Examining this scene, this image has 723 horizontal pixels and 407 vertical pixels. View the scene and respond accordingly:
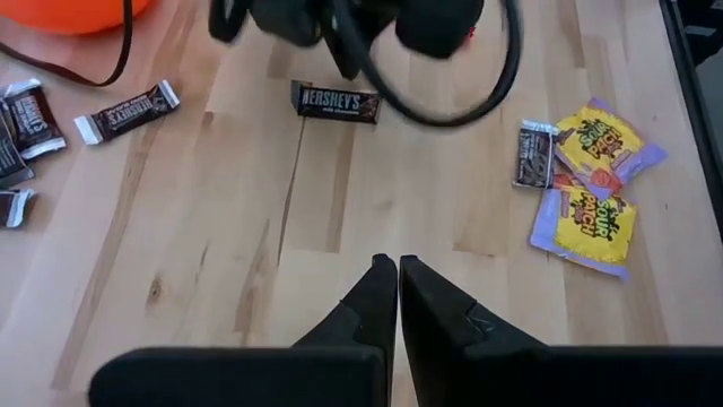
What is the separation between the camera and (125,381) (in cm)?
3.6

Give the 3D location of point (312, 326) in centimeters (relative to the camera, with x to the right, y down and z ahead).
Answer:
(-3.7, 8.5, 26.1)

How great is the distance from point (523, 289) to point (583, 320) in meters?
0.05

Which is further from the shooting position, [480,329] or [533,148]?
[533,148]

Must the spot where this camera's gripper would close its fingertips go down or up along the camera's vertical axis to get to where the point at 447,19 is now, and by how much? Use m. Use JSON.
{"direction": "up", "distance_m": 0.130}

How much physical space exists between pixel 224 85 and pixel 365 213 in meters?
0.17

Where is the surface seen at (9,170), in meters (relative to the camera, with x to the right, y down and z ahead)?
(-0.271, -0.028, 0.276)

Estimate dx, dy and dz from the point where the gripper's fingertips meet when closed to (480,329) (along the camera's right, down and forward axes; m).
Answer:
(0.010, 0.002, -0.047)

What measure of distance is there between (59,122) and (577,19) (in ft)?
1.67

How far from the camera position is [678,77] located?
0.37 metres

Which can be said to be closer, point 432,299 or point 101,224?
point 432,299

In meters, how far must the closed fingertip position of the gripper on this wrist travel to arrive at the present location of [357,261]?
0.17

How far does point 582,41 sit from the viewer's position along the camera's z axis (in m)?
0.38

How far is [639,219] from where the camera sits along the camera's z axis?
0.31m

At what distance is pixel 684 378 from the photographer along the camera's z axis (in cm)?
3.5

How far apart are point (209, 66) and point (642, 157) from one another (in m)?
0.40

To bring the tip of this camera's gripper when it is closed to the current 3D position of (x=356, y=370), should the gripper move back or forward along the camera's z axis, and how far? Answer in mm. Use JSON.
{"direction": "back", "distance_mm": 74}

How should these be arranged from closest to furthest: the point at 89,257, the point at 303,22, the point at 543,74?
1. the point at 303,22
2. the point at 89,257
3. the point at 543,74

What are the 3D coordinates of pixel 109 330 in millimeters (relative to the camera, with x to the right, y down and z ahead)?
(-177, 85, 250)

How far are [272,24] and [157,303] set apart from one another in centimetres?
20.5

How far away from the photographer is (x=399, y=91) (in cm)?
33.9

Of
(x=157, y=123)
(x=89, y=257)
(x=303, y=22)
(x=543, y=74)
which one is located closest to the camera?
(x=303, y=22)

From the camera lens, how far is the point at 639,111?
1.144ft

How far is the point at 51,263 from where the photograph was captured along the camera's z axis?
10.35 inches

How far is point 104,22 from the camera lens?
0.32 metres

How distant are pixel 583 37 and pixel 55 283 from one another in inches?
20.47

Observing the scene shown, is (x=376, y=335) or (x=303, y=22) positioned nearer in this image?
(x=376, y=335)
